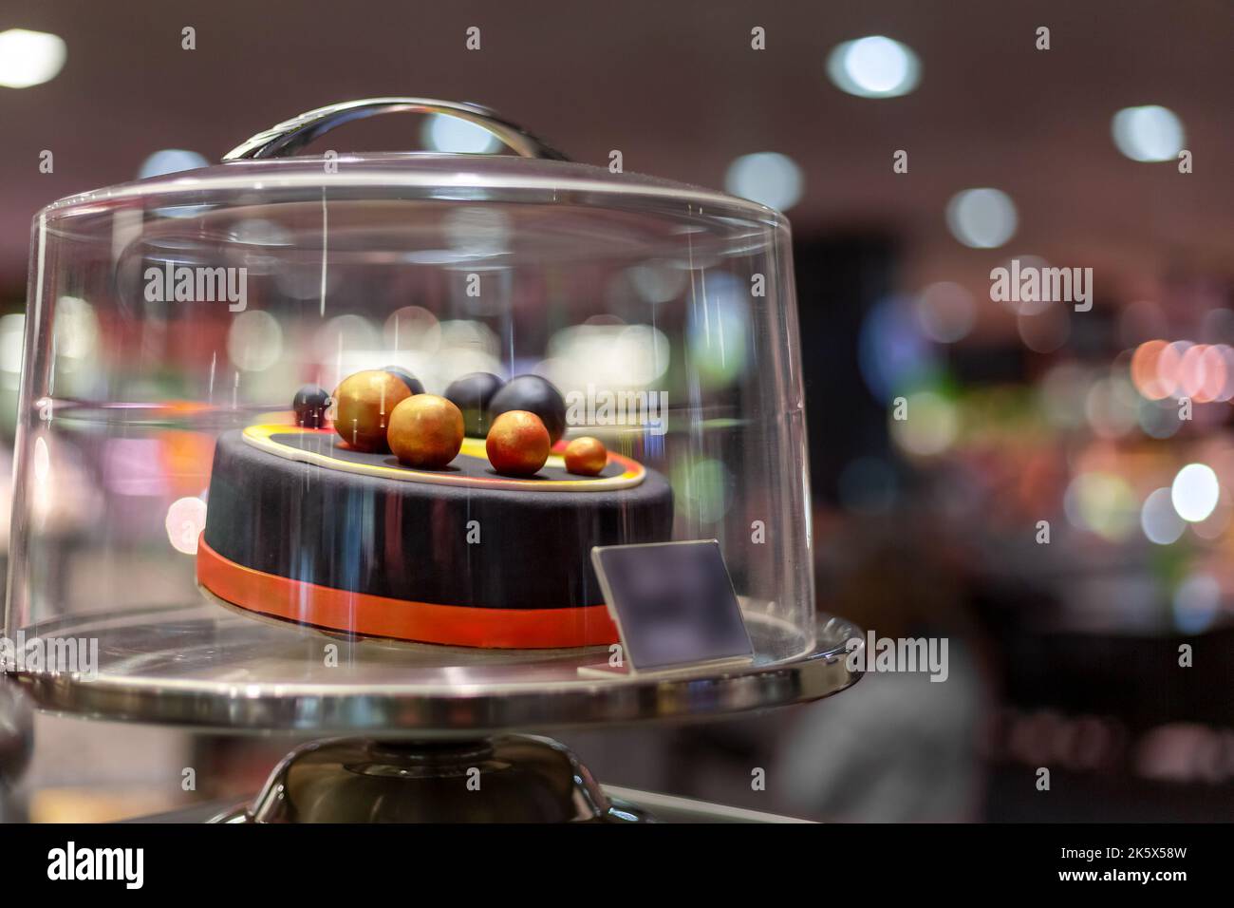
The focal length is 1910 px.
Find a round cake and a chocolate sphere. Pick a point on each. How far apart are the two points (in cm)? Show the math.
Round cake: pixel (420, 540), depth ~ 72.6 cm
Chocolate sphere: pixel (532, 402), depth ~ 78.8 cm
Gap across the image ~ 6.7 cm
Depth gap = 78.8 - 72.6 = 6.2 cm
Total distance = sqrt(gap across the image**2 + depth gap**2) = sqrt(6.7**2 + 6.2**2) = 9.1 cm
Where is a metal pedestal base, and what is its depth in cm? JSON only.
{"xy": [432, 784], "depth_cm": 74.3}
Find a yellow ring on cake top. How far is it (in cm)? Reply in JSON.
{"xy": [439, 476], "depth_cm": 73.4}
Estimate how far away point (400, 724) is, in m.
0.645
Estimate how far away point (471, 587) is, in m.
0.729
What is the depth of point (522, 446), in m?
0.752
